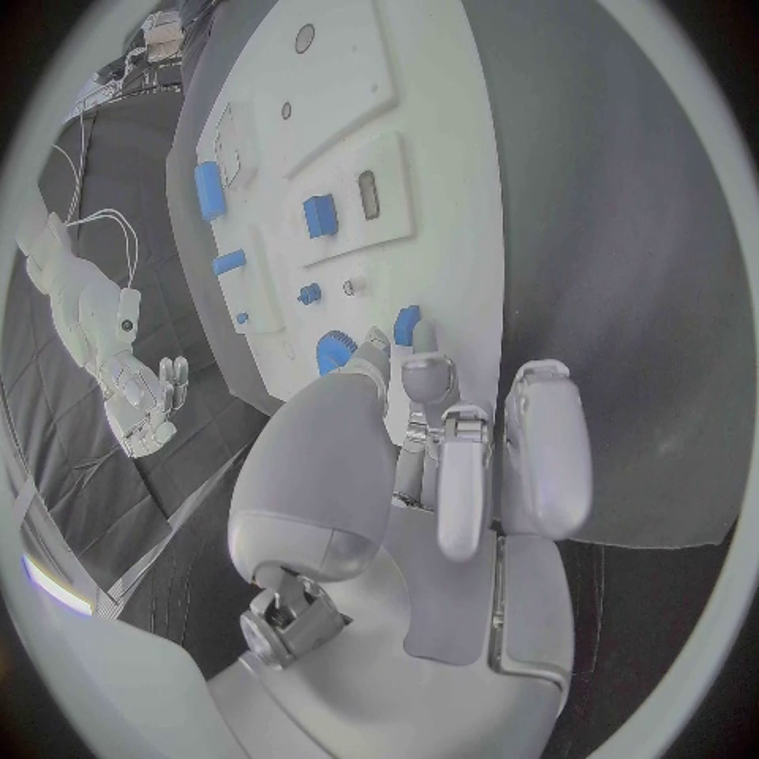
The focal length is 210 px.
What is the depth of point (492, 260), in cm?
10.9
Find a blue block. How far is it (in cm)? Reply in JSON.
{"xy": [320, 209], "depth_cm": 12.5}
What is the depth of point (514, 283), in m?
0.114
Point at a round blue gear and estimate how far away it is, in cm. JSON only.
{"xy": [336, 348], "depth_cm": 18.6}
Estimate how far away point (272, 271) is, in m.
0.210
